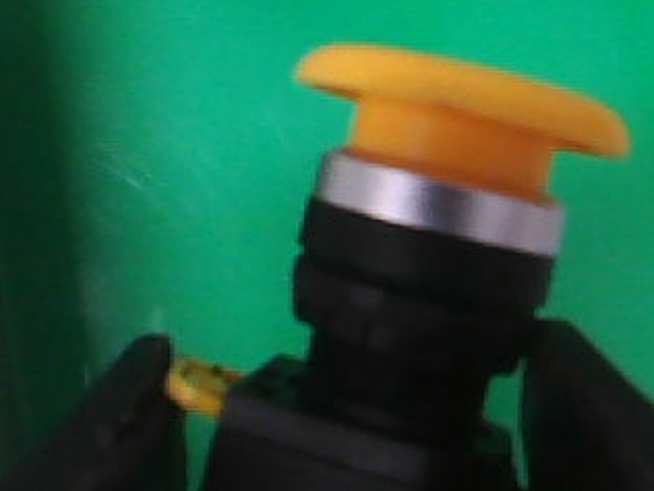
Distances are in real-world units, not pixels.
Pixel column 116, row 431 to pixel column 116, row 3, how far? 172 mm
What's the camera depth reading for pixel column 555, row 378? 102 mm
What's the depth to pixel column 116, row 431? 94 mm
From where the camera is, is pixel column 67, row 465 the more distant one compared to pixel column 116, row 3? no
